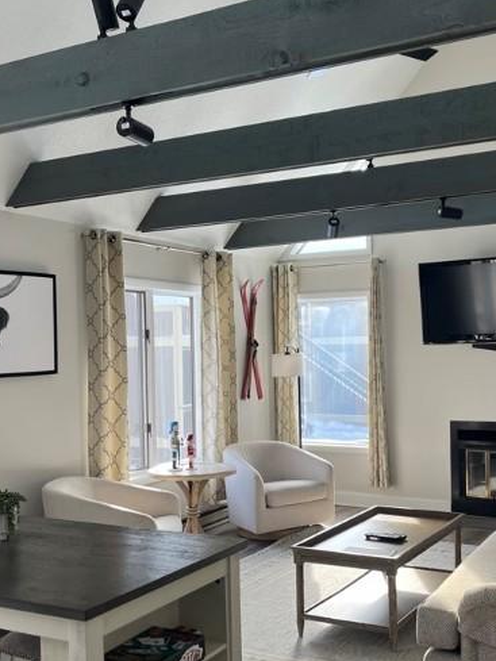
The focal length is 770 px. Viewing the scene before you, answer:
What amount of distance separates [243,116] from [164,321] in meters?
1.92

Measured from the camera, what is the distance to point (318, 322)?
7842mm

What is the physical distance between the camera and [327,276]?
7.64 meters

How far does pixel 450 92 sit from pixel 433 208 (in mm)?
2387

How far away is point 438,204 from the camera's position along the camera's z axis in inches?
227

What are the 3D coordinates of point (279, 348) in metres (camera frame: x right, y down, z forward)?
(0.31, 0.18, 7.66)

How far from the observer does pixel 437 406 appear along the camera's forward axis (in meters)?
7.01

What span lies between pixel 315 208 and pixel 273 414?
3.36 metres

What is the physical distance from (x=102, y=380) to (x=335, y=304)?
9.70 feet

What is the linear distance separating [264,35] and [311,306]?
17.8 ft

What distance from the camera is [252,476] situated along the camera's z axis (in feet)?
19.5

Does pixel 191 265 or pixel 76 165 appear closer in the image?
pixel 76 165

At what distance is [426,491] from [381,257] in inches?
88.0

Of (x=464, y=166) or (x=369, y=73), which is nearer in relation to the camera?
(x=464, y=166)

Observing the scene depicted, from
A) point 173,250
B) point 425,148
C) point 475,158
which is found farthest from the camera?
point 173,250

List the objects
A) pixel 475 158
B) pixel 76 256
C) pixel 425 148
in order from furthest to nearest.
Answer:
pixel 76 256 → pixel 475 158 → pixel 425 148

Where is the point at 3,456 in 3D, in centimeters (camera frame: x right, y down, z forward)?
(-153, 79, 491)

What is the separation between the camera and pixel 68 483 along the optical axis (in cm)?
498

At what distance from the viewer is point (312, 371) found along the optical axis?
25.9ft

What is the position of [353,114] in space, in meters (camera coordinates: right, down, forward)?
(0.50, -1.02, 3.68)

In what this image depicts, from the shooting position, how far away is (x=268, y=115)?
19.2 feet

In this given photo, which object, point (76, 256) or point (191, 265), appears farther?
point (191, 265)

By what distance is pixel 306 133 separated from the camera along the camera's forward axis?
3.82 metres
